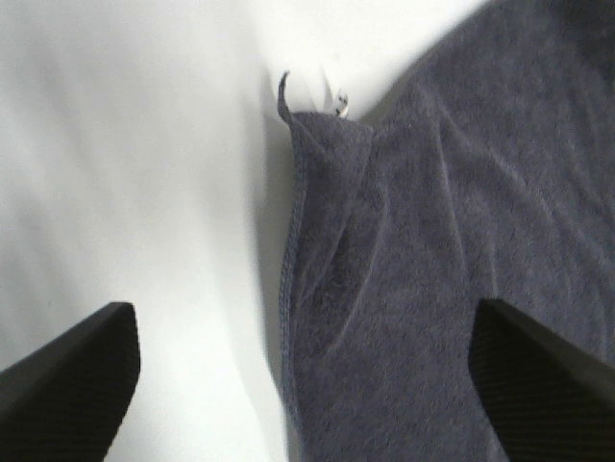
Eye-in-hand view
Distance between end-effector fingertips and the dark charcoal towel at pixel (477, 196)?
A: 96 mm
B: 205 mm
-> B: 205 mm
